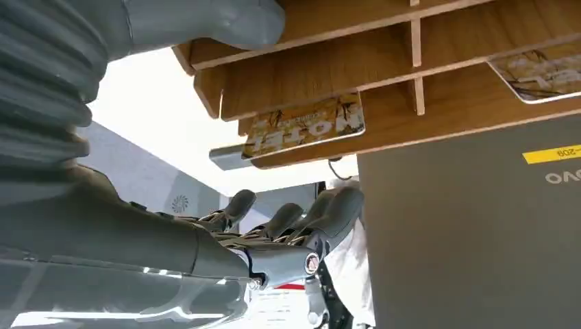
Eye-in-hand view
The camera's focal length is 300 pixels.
Find the depth of the spot at pixel (504, 223).
22.9cm
What's the distance to the card near (304, 127) from the camera position?
13.4cm
From this vantage point, how far off is the spot at pixel (304, 25)?
12.8cm
Depth to the spot at pixel (548, 46), please.
12.2cm
Say the depth of the spot at pixel (393, 40).
14.9cm
Distance of the spot at pixel (461, 60) from the lens?
12.9cm
